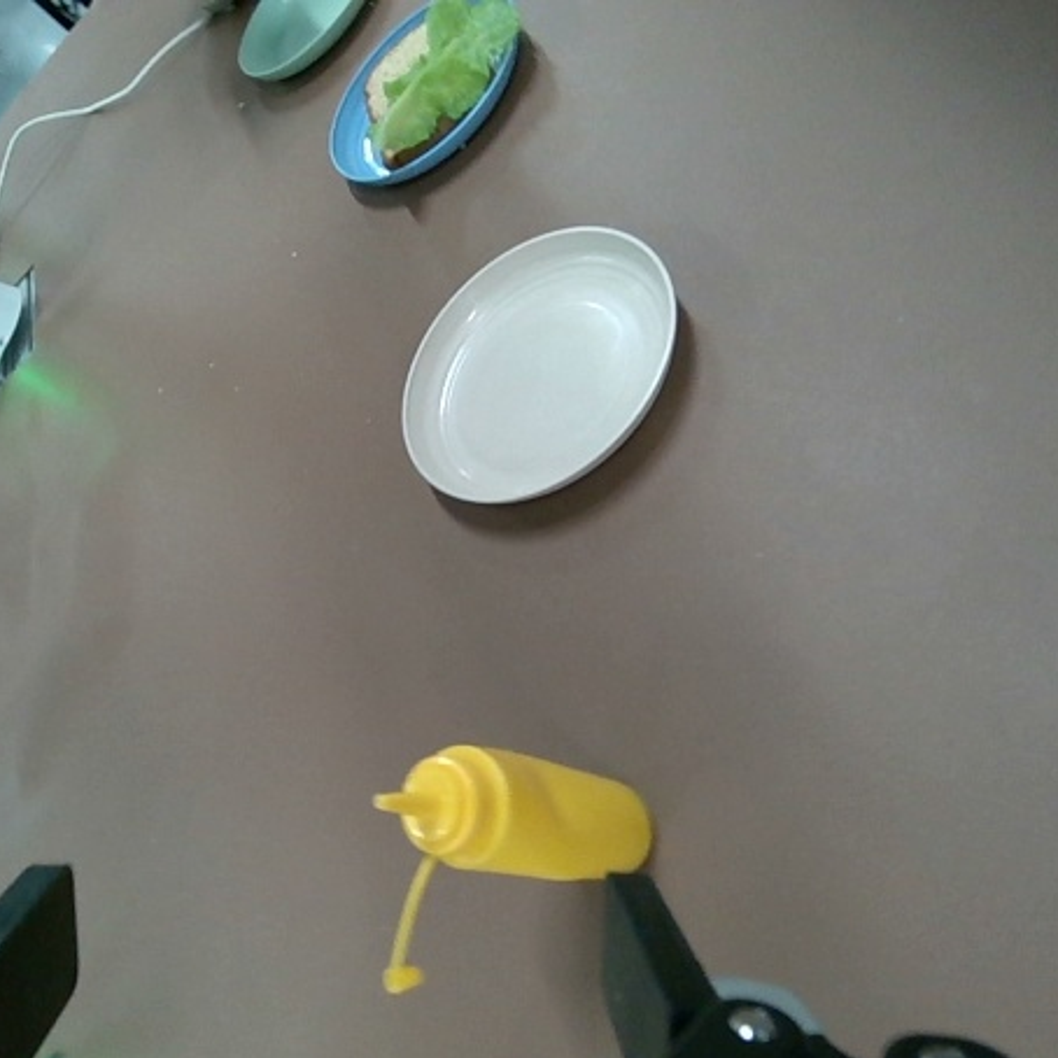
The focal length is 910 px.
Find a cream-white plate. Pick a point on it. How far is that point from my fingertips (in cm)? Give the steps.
Where the fingertips would meet: pixel (347, 891), depth ≈ 16.4 cm
Cream-white plate: pixel (537, 371), depth ≈ 59.8 cm
Forward = object depth − fingertip depth = 59.8 − 16.4 = 43.4 cm
Right of the fingertips ≈ 9.7 cm
Down from the fingertips ≈ -18.7 cm
Straight-line distance = √(forward² + right² + down²) = √(43.4² + 9.7² + (-18.7)²) = 48.2 cm
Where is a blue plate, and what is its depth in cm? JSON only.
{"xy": [357, 161], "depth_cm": 80.1}
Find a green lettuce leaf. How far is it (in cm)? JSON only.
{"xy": [471, 36], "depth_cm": 72.4}
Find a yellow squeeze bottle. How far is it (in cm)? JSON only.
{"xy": [481, 809], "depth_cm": 34.4}
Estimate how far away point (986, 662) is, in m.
0.384
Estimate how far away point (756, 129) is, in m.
0.568
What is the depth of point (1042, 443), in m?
0.402
